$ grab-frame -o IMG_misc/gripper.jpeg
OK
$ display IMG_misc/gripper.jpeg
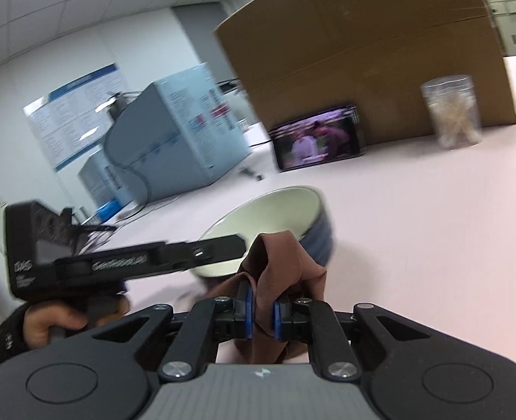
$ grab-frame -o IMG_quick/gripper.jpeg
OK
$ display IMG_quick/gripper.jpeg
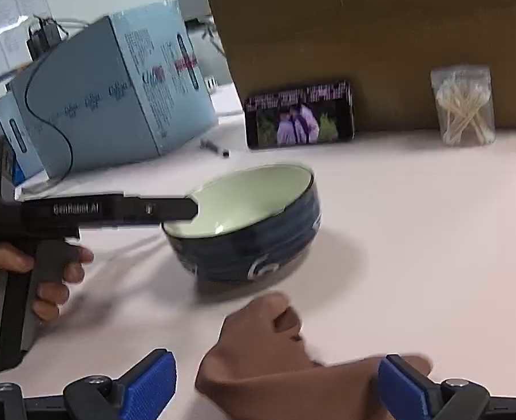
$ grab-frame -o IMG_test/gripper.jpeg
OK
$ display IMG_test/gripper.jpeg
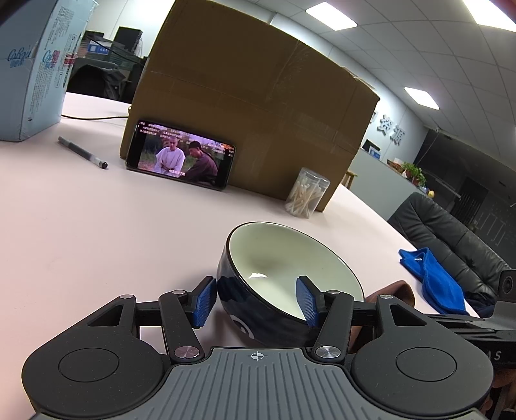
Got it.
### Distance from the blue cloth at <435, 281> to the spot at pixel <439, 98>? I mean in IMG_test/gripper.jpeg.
4.41 metres

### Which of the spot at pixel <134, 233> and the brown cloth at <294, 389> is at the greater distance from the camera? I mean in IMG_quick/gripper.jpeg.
The spot at pixel <134, 233>

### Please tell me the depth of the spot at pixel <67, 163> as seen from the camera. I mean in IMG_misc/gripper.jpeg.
2.29 metres

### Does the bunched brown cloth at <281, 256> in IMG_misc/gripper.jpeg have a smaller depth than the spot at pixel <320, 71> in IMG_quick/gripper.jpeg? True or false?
True

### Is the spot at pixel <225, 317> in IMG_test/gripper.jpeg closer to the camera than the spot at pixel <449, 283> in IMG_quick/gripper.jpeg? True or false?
True

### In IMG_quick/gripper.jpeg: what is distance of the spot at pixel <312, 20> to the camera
0.49 metres

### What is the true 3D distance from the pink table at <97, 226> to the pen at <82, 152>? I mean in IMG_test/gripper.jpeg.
0.19 metres

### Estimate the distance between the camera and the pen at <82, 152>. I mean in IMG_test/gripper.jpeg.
0.29 metres

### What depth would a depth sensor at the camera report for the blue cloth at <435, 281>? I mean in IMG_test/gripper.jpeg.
0.37 metres

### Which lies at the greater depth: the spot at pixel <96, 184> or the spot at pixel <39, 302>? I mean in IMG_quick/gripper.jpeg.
The spot at pixel <96, 184>

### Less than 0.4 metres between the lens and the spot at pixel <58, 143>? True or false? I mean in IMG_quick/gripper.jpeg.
False

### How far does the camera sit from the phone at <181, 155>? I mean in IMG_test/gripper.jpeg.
0.34 metres

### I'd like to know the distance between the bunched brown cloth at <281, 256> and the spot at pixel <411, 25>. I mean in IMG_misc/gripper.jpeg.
0.34 metres

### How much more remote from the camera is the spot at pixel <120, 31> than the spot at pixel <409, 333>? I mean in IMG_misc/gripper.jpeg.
2.60 metres

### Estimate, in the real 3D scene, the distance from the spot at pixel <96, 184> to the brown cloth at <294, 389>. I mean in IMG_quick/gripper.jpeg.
0.70 metres

